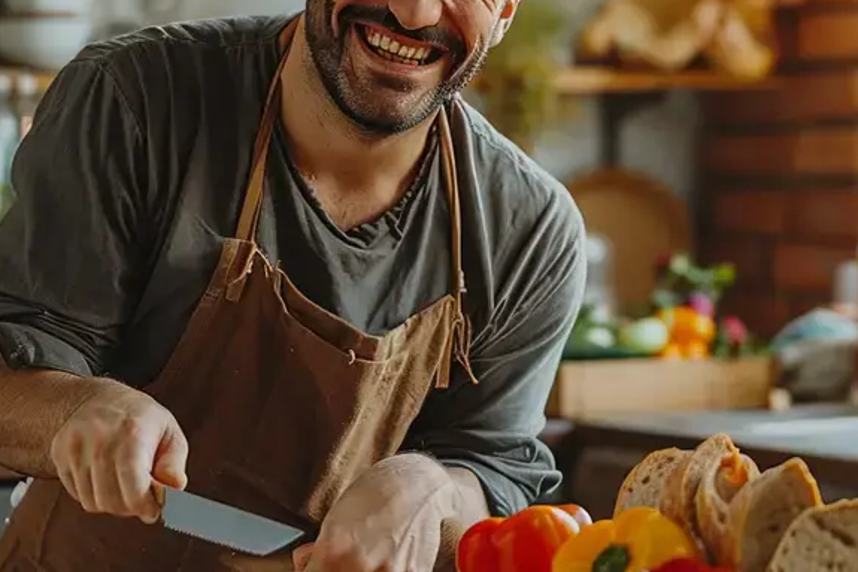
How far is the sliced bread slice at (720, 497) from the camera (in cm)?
147.9
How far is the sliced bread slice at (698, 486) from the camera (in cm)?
150.1
